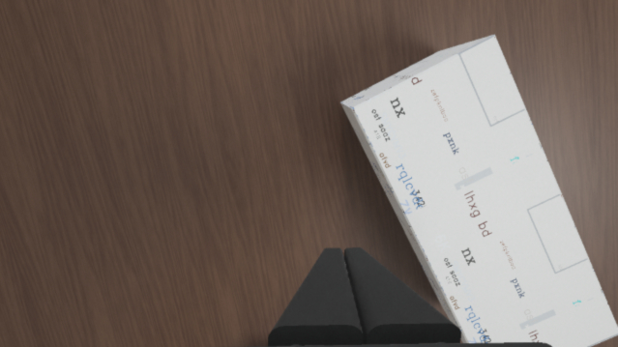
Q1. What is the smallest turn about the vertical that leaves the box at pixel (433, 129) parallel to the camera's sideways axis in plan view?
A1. 63 deg

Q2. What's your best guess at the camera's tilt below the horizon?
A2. 79 deg

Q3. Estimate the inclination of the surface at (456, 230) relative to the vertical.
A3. 90 deg

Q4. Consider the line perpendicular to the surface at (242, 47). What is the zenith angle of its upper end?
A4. 0 deg

